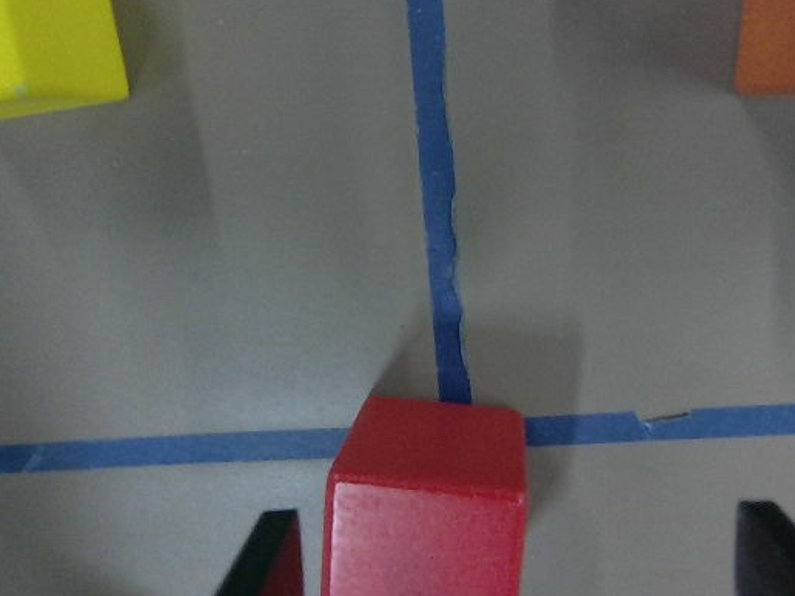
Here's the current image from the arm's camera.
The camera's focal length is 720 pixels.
Which side of centre would the yellow block at [42, 39] appear on in a copy of this photo wrongly mirrored left-to-right once, right or left? Return JSON. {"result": "right"}
Suppose someone pokes the yellow block at [42, 39] so it slides right in the picture; does it go away from the centre or toward the centre of the frame? Return JSON. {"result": "toward the centre"}
